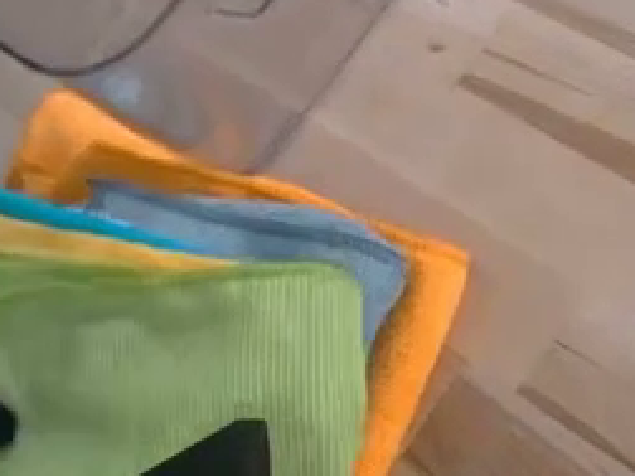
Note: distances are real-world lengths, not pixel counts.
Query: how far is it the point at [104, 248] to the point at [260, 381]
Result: 0.069 m
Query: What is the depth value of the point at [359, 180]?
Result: 0.331 m
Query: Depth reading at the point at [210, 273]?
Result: 0.245 m
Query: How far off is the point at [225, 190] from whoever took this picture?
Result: 0.323 m
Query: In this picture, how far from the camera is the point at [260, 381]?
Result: 0.239 m
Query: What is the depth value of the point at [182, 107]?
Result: 0.368 m
